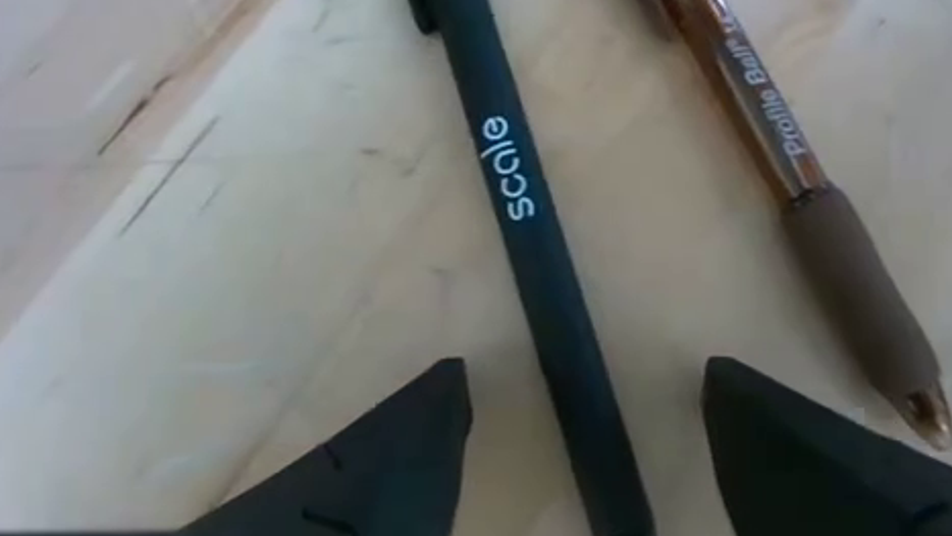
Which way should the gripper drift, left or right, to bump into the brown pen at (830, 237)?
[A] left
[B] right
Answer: B
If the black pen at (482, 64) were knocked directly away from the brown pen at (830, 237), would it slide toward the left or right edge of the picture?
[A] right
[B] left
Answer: B
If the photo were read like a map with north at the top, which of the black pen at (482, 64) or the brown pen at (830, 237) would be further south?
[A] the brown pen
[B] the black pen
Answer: A
